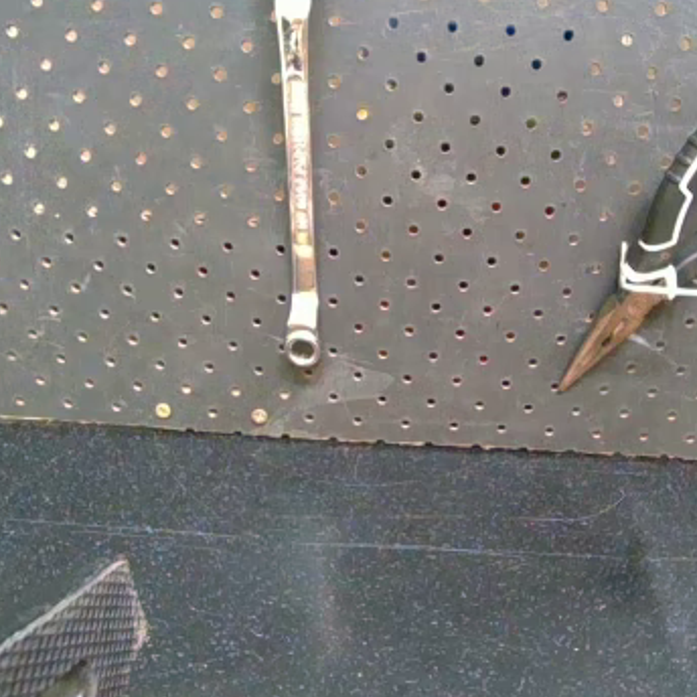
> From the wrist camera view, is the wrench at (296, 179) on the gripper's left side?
yes
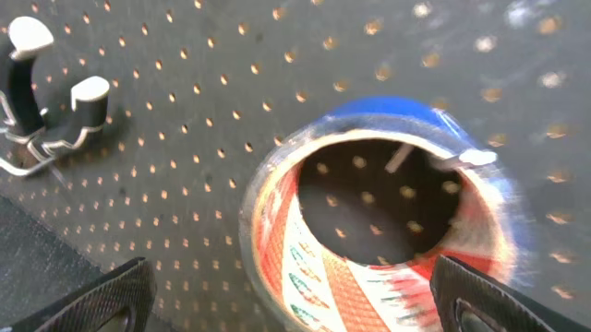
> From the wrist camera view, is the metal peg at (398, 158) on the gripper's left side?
no
